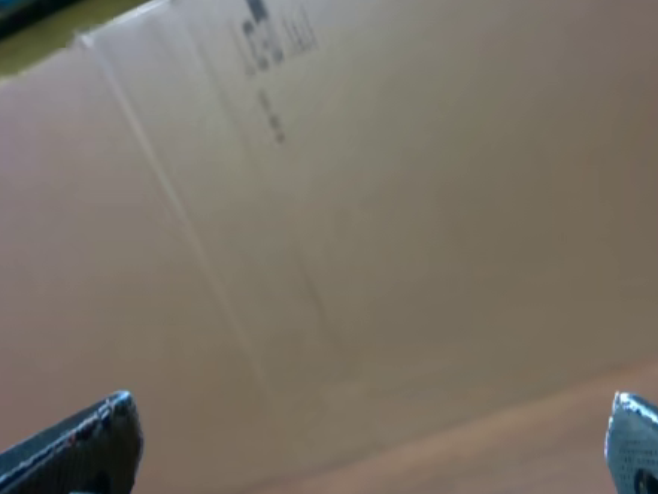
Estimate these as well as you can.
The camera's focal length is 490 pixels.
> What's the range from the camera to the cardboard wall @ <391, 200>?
68.6 centimeters
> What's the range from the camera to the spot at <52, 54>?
70.3 centimeters
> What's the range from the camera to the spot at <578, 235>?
66.0 centimeters
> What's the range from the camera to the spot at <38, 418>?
87.3 centimeters
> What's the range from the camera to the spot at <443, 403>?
75.5 centimeters
